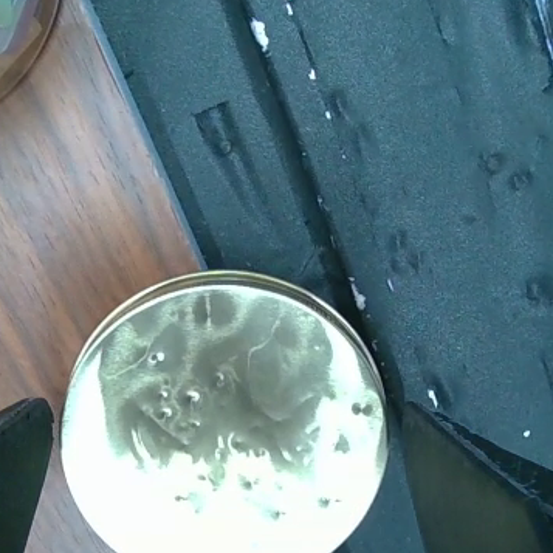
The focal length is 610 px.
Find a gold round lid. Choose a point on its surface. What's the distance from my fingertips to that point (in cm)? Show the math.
Where the fingertips would meet: at (225, 416), depth ~ 14.8 cm
Gold round lid: at (223, 428), depth ~ 13.7 cm
Ahead = object depth - fingertip depth = 13.7 - 14.8 = -1.1 cm
Right of the fingertips ~ 0.0 cm
Down from the fingertips ~ 0.1 cm
Straight-line distance = sqrt(ahead**2 + right**2 + down**2) = sqrt((-1.1)**2 + 0.0**2 + 0.1**2) = 1.1 cm
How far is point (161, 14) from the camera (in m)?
0.14
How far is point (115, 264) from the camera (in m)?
0.15
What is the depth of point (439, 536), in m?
0.12
